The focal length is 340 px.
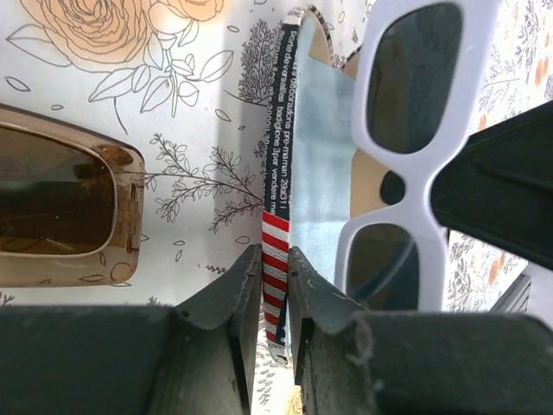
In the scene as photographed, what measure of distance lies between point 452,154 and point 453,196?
20 mm

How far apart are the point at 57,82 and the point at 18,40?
0.01 m

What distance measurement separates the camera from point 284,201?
0.434 ft

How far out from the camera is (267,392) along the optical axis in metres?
0.19

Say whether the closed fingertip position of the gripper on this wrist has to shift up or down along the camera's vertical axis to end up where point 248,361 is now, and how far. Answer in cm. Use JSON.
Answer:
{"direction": "down", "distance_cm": 1.9}

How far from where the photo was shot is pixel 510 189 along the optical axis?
0.11 meters

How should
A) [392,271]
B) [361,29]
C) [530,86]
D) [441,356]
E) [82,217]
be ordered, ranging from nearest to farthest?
[441,356] < [82,217] < [392,271] < [361,29] < [530,86]

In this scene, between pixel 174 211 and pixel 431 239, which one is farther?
pixel 174 211

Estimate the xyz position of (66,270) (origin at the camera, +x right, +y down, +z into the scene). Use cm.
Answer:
(-7.2, 2.0, 11.3)

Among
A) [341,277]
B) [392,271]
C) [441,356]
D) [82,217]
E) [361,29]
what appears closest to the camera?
[441,356]

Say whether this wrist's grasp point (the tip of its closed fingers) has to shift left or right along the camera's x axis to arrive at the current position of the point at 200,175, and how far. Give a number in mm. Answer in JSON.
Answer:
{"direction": "left", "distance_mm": 31}

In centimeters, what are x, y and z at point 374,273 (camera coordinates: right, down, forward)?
(3.8, 2.5, 13.2)

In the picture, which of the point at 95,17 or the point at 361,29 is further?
the point at 361,29

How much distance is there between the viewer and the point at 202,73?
13.9cm

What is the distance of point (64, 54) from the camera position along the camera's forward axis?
0.347 ft

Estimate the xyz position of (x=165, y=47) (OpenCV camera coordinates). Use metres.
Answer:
(-0.043, -0.062, 0.127)

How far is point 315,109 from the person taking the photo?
0.18 meters

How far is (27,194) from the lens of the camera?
87mm

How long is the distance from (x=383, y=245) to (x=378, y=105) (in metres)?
0.05

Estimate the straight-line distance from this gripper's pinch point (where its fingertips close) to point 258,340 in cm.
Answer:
6.1

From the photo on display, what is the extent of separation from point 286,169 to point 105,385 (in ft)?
0.35

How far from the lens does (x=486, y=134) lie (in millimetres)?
111

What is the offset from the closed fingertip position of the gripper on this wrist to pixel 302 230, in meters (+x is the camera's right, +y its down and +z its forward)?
(0.015, -0.009, 0.027)

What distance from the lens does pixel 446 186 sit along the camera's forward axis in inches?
4.67

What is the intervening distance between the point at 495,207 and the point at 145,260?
13.0cm

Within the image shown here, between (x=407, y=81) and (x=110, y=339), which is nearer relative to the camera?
(x=110, y=339)

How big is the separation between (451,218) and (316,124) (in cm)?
8.7
